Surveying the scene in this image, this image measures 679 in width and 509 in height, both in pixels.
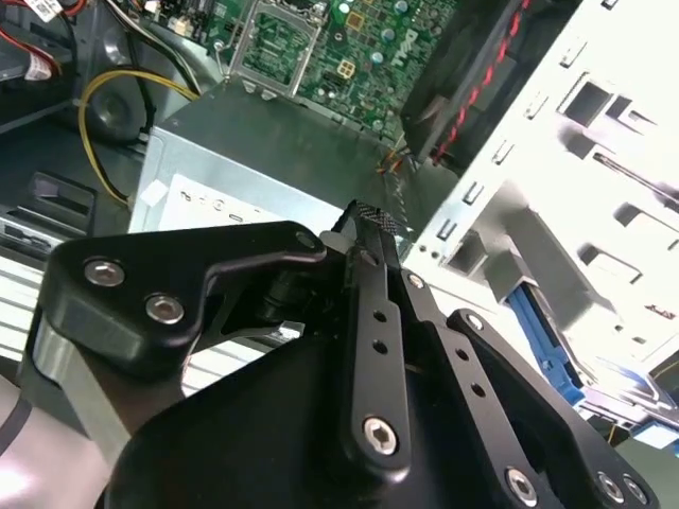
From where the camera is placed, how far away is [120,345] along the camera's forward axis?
0.222 feet

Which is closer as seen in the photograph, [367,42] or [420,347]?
[420,347]

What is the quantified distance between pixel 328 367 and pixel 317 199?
0.137 meters

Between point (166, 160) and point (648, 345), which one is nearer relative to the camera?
point (166, 160)

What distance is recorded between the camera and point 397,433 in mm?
67

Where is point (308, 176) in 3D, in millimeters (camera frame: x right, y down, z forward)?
(-16, -41, 229)

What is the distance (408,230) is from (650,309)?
0.368 metres

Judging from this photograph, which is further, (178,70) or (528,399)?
(178,70)

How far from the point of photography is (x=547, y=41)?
161mm

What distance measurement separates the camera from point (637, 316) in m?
0.446

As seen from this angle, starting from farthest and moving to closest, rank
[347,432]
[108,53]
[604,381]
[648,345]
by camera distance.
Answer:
[648,345]
[108,53]
[604,381]
[347,432]

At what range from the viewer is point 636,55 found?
31.2cm

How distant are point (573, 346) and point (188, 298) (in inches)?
12.63

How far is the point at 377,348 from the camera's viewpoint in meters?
0.088

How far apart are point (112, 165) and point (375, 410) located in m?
0.337

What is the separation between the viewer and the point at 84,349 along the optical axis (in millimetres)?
71

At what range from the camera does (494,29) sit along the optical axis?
0.168 m

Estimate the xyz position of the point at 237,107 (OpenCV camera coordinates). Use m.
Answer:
(-0.064, -0.091, 0.265)

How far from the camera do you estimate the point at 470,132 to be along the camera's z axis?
0.190 m

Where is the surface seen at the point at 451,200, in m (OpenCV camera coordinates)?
(0.053, -0.024, 0.196)

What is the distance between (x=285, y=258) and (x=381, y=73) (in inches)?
9.83

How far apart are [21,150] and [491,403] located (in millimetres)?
334

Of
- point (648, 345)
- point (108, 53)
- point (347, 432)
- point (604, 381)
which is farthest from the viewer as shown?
point (648, 345)
